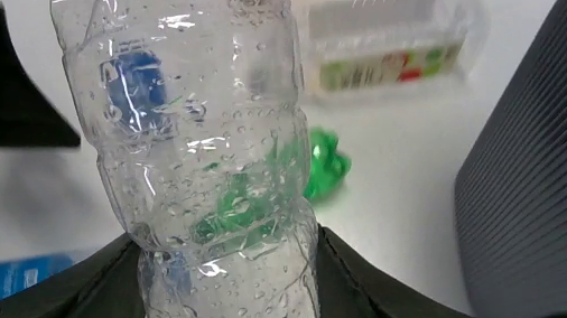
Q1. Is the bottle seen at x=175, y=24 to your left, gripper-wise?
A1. yes

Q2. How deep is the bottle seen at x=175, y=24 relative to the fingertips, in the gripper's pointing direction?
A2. 1.6 cm ahead.

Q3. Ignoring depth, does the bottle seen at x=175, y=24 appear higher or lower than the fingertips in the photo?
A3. In the photo, the bottle seen at x=175, y=24 appears higher than the fingertips.

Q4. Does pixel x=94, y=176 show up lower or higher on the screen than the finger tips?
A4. Pixel x=94, y=176 is higher in the shot.

